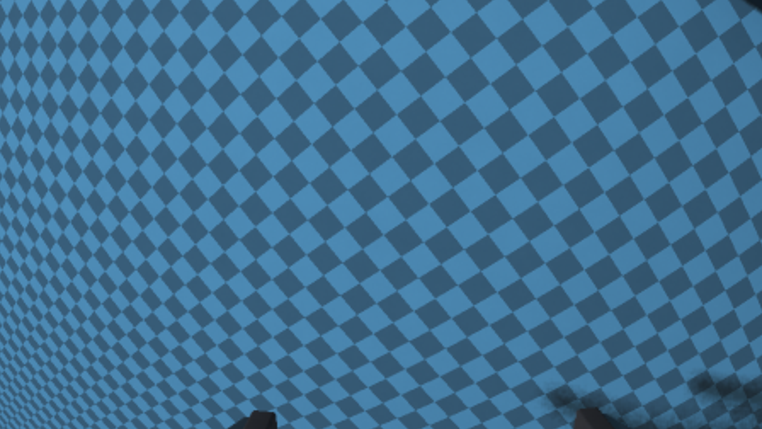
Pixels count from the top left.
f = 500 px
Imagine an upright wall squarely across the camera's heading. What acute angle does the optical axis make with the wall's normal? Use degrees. 65 degrees
